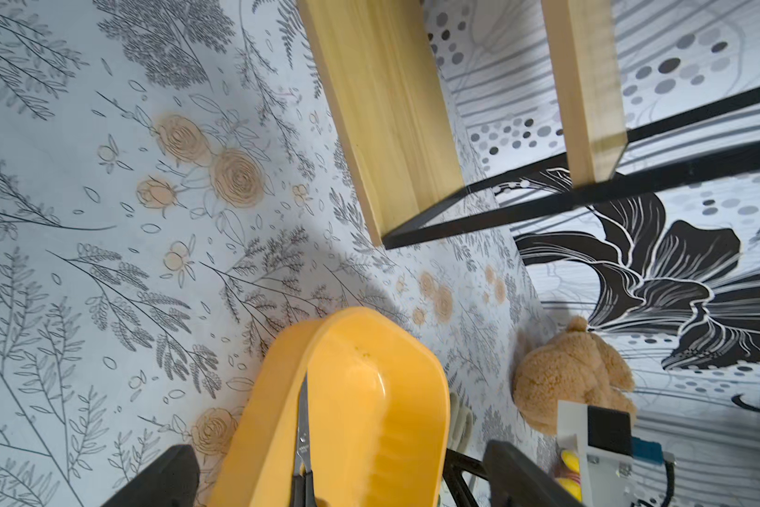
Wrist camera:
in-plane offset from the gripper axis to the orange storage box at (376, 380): right by 4.0 cm, down by 12.4 cm
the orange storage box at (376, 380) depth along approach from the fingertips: 16.0 cm
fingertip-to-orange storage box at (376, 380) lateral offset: right by 4.0 cm
